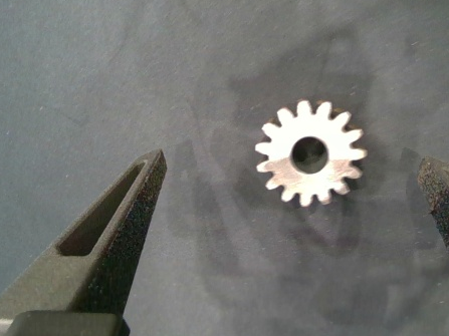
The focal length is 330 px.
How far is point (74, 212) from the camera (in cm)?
16.9
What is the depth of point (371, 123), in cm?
14.6
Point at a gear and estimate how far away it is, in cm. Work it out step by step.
Location: (308, 131)
Endpoints: (306, 100), (315, 195)
Span in pixels = √((315 - 306)² + (195 - 100)²) = 95 px
Actual span ≈ 3.7 cm
Depth = focal length × actual span / span in pixels = 330 × 3.7 / 95 = 12.9 cm
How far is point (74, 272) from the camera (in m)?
0.071
